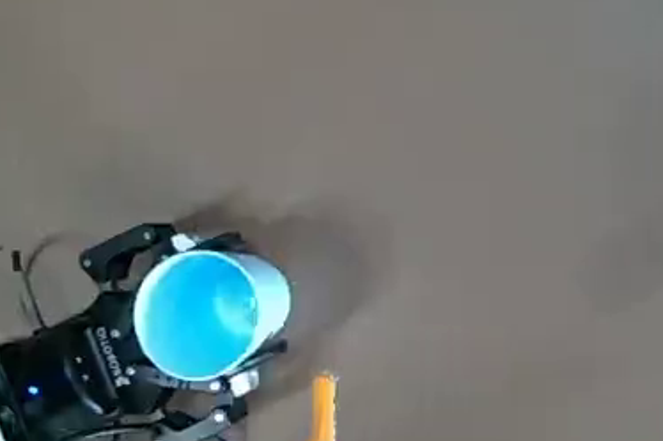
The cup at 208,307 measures 4 inches across.
